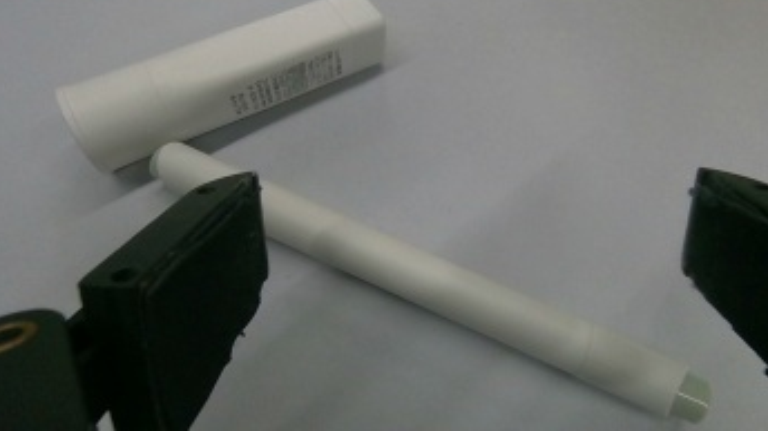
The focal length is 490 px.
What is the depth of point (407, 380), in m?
0.114
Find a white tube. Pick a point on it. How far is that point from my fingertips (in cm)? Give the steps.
Where the fingertips would meet: pixel (466, 195), depth ≈ 11.4 cm
White tube: pixel (161, 101), depth ≈ 12.6 cm
Ahead = object depth - fingertip depth = 12.6 - 11.4 = 1.2 cm
Right of the fingertips ≈ -7.8 cm
Down from the fingertips ≈ -2.4 cm
Total distance = √(ahead² + right² + down²) = √(1.2² + (-7.8)² + (-2.4)²) = 8.2 cm
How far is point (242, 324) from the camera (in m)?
0.080
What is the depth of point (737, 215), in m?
0.076
